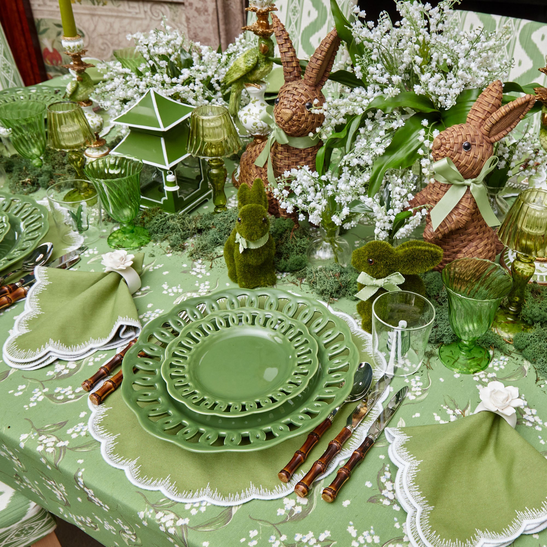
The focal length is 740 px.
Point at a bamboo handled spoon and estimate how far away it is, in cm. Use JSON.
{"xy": [316, 433], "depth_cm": 87.1}
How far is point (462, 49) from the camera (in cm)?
106.0
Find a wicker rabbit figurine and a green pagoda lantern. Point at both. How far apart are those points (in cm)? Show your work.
Wicker rabbit figurine: at (292, 112), depth: about 110.1 cm
Green pagoda lantern: at (164, 152), depth: about 122.3 cm
Gap across the image: about 21.3 cm
Depth gap = 122.3 - 110.1 = 12.2 cm
Distance = sqrt(gap across the image^2 + depth gap^2) = sqrt(21.3^2 + 12.2^2) = 24.5 cm
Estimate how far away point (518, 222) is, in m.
0.957
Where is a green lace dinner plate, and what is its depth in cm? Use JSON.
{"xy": [250, 425], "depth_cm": 87.1}
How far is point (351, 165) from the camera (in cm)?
109.0
